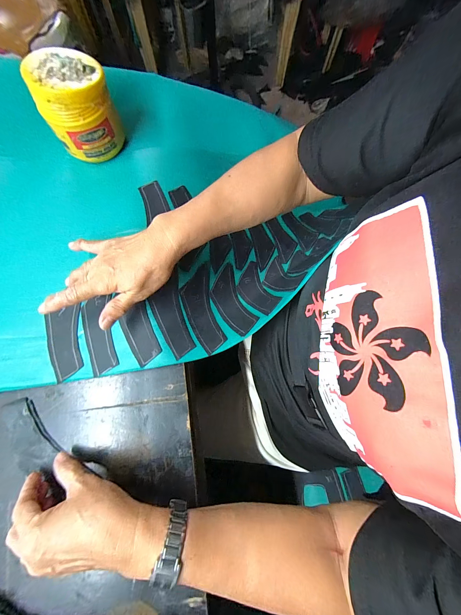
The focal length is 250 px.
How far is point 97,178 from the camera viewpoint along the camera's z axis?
1.259 ft

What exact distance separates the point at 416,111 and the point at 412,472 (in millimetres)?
249

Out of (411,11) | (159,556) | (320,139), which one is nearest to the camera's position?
(159,556)

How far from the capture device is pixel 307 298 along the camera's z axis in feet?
0.95

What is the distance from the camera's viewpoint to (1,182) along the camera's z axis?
37.3cm

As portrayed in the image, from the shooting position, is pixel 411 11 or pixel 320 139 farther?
pixel 411 11

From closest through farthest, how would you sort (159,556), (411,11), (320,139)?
(159,556) → (320,139) → (411,11)

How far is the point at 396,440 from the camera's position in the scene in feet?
0.58

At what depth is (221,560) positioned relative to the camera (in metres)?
0.22

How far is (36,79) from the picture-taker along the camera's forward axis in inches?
11.58

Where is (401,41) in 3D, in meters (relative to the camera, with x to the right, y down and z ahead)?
(0.737, -1.149, 1.064)

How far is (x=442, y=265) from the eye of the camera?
166 millimetres

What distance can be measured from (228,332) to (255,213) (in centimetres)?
15.5

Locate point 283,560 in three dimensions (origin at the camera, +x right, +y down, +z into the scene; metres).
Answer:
(0.047, 0.226, 0.220)

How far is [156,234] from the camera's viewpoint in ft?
0.91

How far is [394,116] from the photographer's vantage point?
0.19 meters

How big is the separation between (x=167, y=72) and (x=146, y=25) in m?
0.33

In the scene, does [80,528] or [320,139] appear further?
[320,139]

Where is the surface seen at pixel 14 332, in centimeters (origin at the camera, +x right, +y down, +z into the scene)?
(-28.0, 3.3, 31.9)

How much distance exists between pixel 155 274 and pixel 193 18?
1489 mm

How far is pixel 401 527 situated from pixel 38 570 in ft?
1.00

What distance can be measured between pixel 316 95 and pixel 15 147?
147.9 cm
